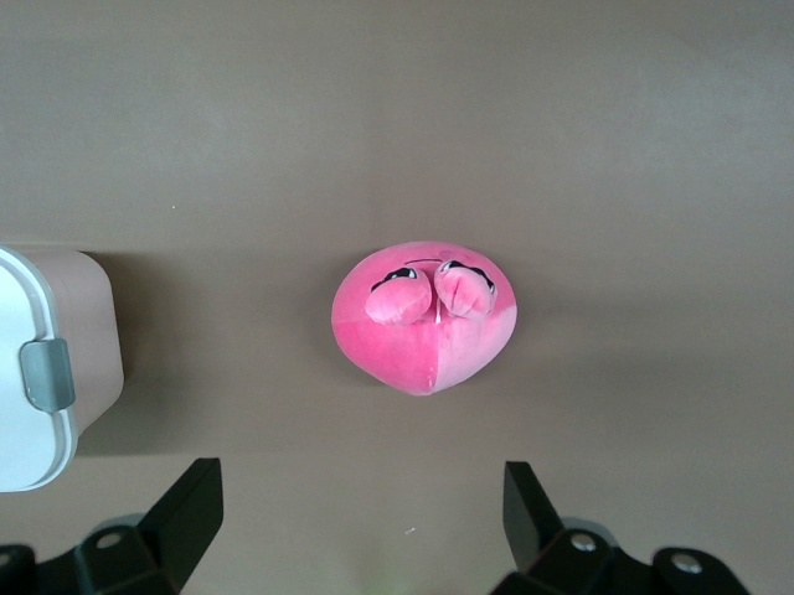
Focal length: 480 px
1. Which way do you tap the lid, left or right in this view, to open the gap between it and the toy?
Left.
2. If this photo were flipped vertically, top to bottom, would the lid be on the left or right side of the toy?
Left.
